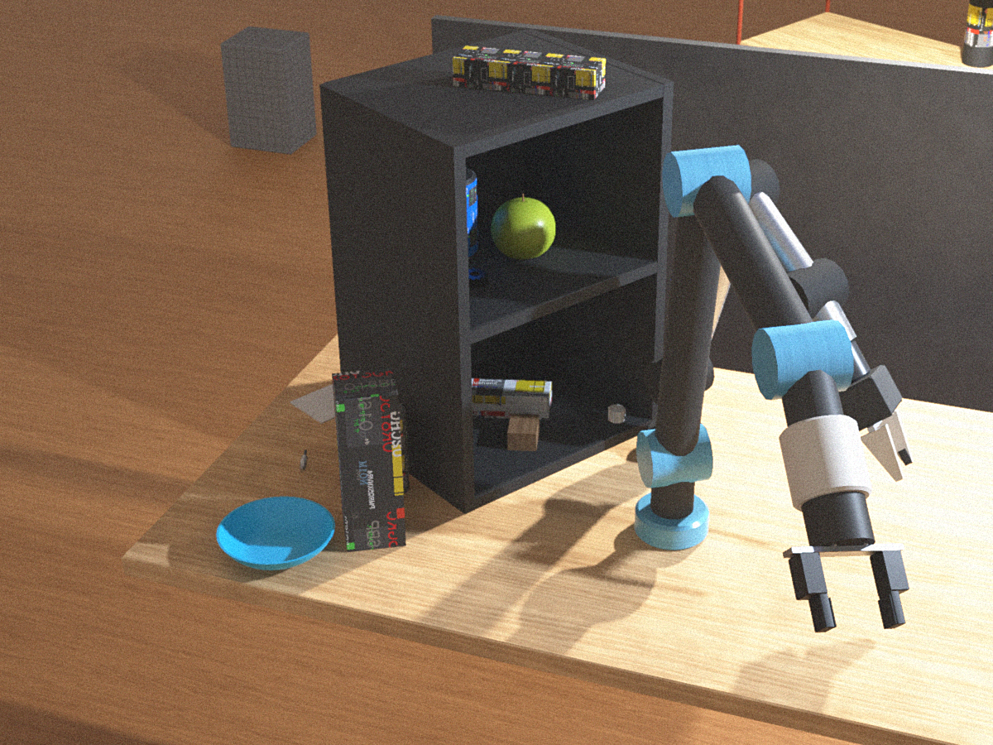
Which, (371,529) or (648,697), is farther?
(648,697)

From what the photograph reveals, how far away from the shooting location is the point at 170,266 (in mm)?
4288

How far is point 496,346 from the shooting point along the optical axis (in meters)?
2.387

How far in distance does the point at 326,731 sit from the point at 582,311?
35.59 inches

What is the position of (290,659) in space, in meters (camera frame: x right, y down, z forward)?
(-0.363, 0.506, 2.882)

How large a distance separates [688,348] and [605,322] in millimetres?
413

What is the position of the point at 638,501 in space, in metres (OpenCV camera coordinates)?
(0.177, 0.160, 2.032)

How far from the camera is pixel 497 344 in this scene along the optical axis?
238.7 cm

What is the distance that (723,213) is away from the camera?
1.666 metres

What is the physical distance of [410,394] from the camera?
208.5 centimetres

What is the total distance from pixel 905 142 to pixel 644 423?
0.653 metres

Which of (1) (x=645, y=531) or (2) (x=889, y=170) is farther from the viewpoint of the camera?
(2) (x=889, y=170)

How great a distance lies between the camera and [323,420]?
2.271 m

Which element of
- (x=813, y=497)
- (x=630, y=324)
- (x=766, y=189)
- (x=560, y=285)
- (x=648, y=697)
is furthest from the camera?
(x=648, y=697)

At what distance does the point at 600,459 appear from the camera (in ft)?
7.142

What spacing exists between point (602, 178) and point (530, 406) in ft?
1.070

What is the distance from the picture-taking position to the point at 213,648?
291.1 centimetres
